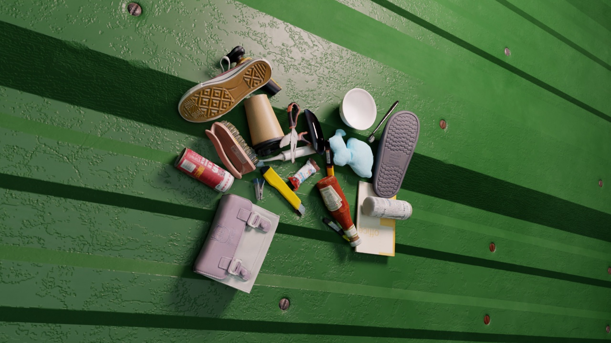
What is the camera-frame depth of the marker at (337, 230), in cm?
122.6
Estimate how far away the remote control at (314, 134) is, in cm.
117.8
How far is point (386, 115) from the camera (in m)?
1.328
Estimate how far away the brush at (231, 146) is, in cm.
105.7
